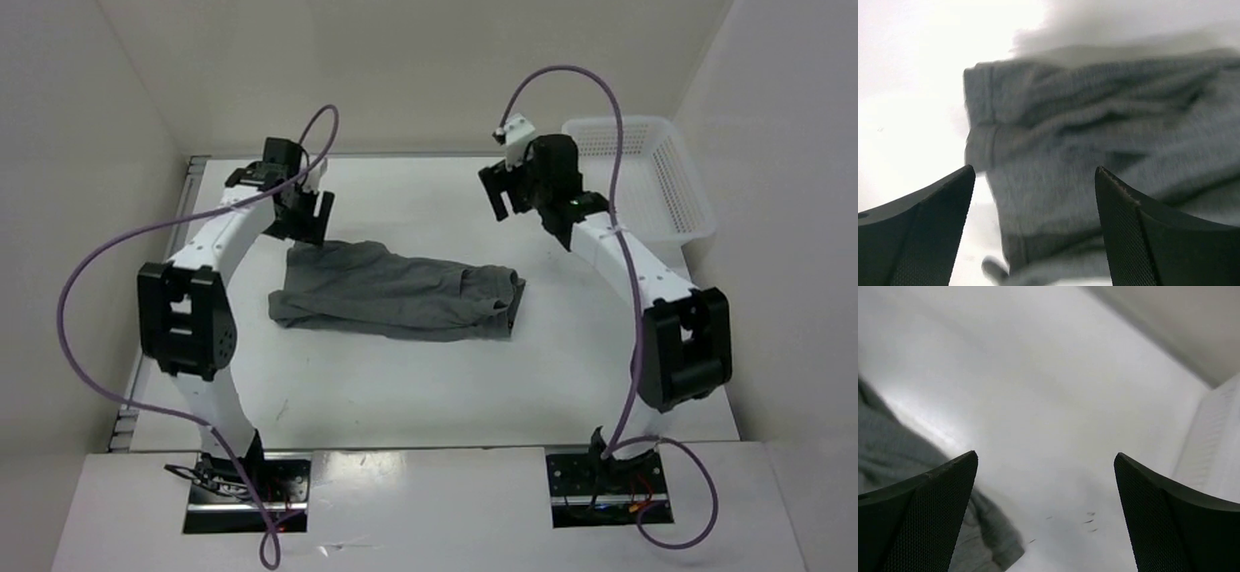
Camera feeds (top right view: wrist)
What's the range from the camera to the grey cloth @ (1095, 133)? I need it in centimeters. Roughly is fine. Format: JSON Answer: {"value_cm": 18}
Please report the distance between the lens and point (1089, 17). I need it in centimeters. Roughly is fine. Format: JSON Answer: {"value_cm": 17}
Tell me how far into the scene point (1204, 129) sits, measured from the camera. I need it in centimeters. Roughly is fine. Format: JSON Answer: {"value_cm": 17}
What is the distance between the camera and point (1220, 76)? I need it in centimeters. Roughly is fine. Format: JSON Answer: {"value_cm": 17}
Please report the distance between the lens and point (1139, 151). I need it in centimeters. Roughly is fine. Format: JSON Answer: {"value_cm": 18}
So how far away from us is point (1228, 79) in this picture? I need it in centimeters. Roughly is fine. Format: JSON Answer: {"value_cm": 17}
